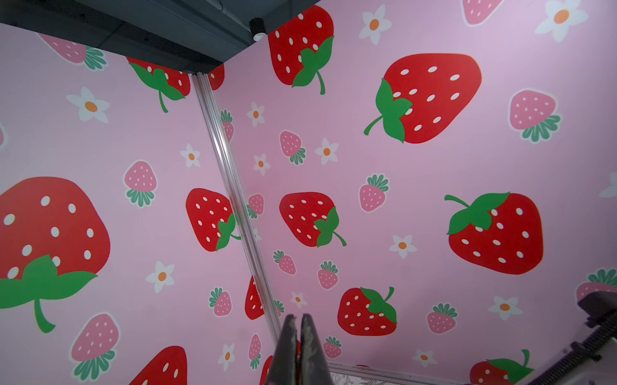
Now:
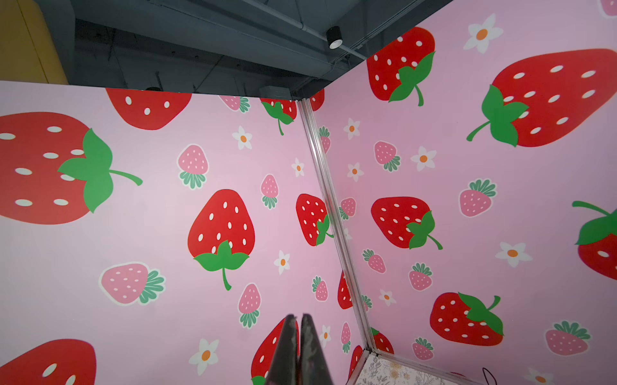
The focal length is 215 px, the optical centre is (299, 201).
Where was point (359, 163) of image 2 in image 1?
[265, 154]
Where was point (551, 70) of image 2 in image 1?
[429, 70]
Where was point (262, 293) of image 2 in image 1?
[123, 324]
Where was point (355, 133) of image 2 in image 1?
[259, 120]
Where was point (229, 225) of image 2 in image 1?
[55, 232]
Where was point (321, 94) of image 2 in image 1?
[221, 70]
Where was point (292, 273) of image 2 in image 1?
[178, 289]
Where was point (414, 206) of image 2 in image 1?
[319, 202]
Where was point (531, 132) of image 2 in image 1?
[415, 129]
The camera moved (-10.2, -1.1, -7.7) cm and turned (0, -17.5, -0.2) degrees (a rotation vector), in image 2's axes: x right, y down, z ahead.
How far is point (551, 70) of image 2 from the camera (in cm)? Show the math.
Same point in image 1: (429, 70)
Lens distortion: small, but non-square pixels can throw off triangulation
Depth by eye ≈ 41.0 cm
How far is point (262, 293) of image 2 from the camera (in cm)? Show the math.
Same point in image 1: (123, 324)
Lens distortion: small, but non-square pixels can throw off triangulation
Depth by eye ≈ 57.5 cm
